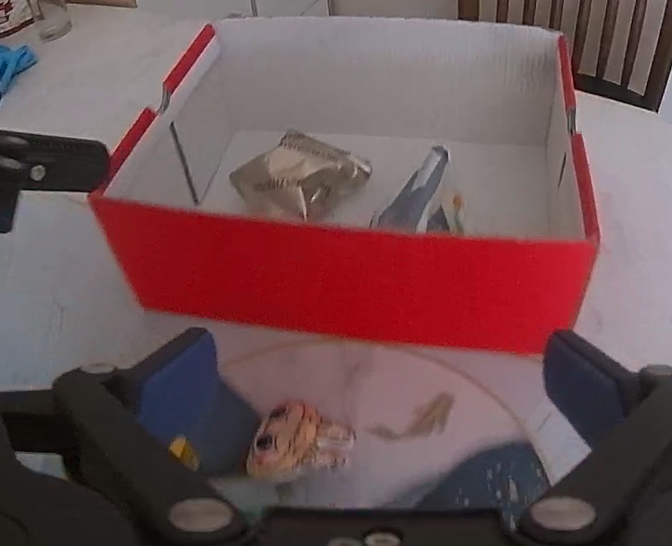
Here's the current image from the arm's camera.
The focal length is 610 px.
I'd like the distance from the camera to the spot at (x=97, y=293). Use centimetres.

Roughly 42.7 centimetres.

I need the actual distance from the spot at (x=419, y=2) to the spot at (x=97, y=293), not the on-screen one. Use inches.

Approximately 41.9 inches.

